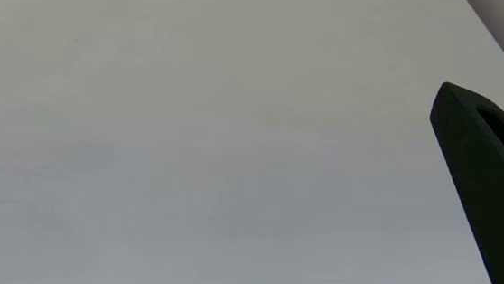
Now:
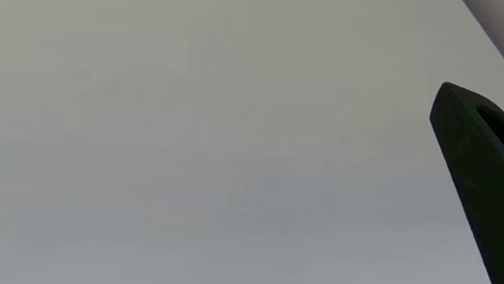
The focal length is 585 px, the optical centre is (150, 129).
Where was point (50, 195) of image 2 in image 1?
[48, 195]
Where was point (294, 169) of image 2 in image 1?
[294, 169]
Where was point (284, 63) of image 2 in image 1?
[285, 62]
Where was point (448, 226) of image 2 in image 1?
[449, 226]
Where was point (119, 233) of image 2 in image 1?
[118, 234]
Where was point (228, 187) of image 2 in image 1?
[227, 187]
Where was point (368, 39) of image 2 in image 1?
[369, 37]
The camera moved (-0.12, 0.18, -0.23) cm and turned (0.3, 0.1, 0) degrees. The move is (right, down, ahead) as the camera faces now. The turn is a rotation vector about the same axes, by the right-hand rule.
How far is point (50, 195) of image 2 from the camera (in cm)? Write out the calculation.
In image 1: (48, 195)
Lens distortion: small
Without the rotation = (48, 195) rotated by (-0.3, -0.1, 0) degrees = (47, 198)
Shift in x = 47 − 50 = -3 px, too small to triangulate
Depth ≈ 36.5 cm
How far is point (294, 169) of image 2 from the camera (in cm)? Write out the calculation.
In image 1: (294, 169)
Lens distortion: small
Without the rotation = (294, 169) rotated by (-0.3, -0.1, 0) degrees = (293, 172)
Shift in y = 172 − 169 = 3 px, too small to triangulate
Depth ≈ 38.5 cm
